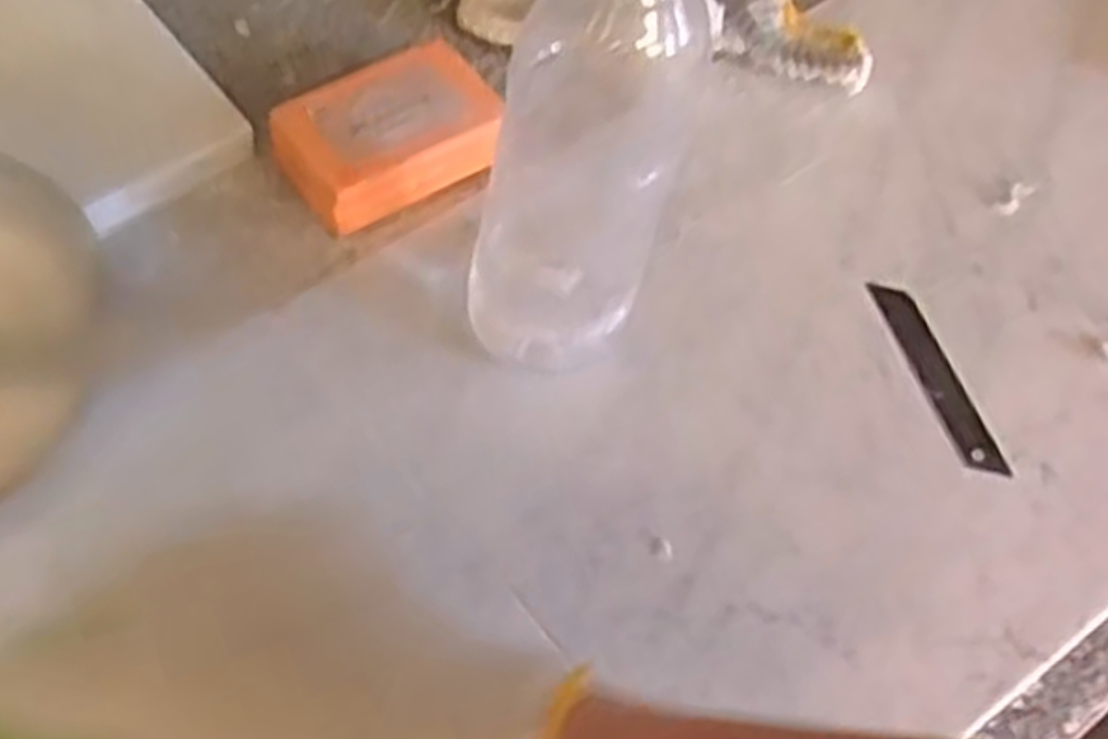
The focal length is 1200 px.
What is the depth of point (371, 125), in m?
0.522
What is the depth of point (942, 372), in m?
0.506
